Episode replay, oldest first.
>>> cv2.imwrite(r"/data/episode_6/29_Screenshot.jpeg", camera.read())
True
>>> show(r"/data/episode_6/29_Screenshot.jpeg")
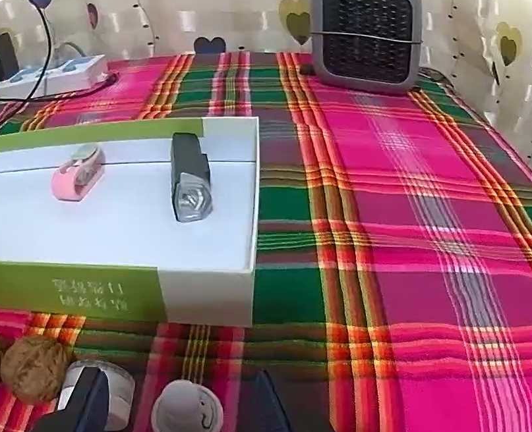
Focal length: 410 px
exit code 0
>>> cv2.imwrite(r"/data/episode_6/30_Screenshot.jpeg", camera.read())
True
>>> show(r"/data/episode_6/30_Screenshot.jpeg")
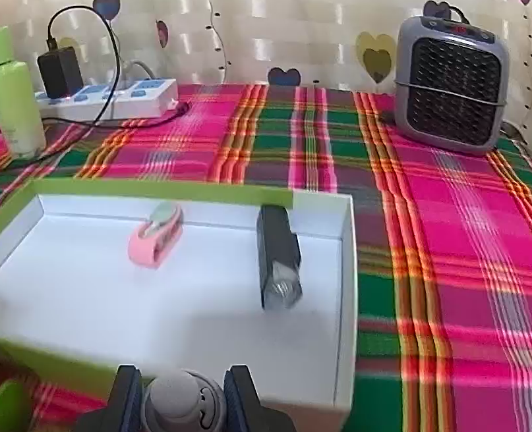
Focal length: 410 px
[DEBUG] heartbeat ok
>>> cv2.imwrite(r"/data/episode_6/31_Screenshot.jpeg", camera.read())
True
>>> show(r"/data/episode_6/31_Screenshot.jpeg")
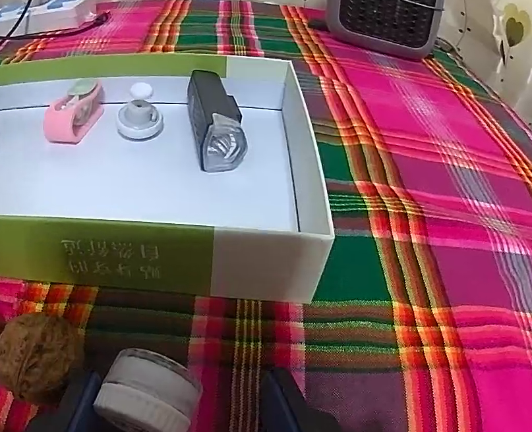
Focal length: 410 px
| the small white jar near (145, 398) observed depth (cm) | 9.1 |
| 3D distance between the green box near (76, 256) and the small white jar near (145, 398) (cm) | 5.8 |
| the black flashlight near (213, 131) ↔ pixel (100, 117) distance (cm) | 9.0 |
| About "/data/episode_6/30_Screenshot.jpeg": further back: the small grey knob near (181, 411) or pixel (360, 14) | pixel (360, 14) |
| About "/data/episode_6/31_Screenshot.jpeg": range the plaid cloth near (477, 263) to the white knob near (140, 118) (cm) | 18.2 |
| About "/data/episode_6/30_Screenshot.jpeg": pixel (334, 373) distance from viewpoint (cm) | 18.9 |
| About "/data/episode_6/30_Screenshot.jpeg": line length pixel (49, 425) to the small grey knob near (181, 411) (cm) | 9.3 |
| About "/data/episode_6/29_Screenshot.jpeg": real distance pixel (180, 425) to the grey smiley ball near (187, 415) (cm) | 0.6 |
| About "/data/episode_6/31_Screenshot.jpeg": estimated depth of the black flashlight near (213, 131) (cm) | 17.9 |
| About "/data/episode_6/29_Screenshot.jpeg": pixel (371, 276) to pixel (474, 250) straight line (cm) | 7.6 |
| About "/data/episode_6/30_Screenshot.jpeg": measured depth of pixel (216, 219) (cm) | 27.5 |
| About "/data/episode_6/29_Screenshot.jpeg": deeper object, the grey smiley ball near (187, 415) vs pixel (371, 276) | pixel (371, 276) |
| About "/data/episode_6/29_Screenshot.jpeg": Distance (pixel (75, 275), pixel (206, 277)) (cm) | 5.6 |
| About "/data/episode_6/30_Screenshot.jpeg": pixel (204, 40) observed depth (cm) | 53.8 |
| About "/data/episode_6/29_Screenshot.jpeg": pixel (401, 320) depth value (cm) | 17.9 |
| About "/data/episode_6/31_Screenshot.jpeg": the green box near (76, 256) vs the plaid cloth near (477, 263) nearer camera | green box |
